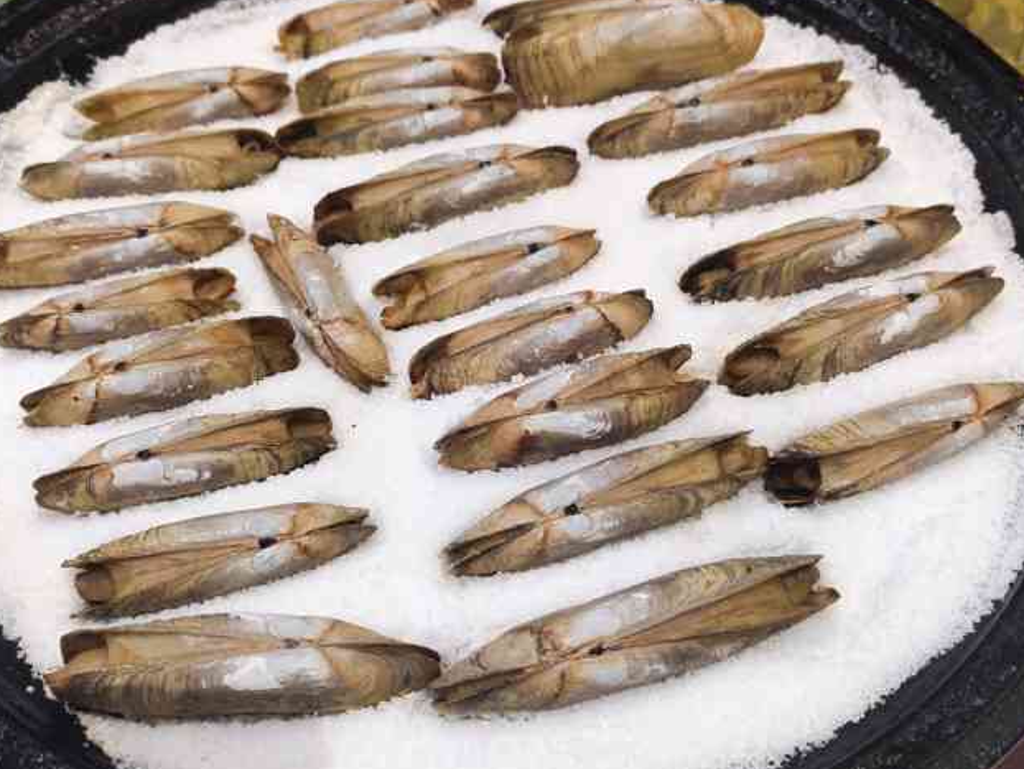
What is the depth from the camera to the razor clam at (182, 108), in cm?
26.9
